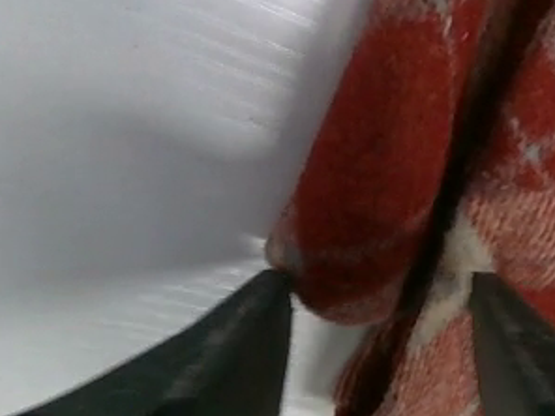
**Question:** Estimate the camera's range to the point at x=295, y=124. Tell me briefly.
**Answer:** That's 5.7 in.

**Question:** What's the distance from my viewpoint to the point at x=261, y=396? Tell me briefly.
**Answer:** It's 5.0 in away.

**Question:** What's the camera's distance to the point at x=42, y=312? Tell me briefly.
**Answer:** Around 6.0 in.

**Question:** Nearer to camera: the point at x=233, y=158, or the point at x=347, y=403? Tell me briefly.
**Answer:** The point at x=233, y=158, by the look of it.

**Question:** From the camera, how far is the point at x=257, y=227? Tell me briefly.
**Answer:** I'd estimate 6.1 in.

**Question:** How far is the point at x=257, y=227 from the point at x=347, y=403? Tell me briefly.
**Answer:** Roughly 2.1 in in a straight line.

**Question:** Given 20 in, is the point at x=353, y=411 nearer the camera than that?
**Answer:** yes

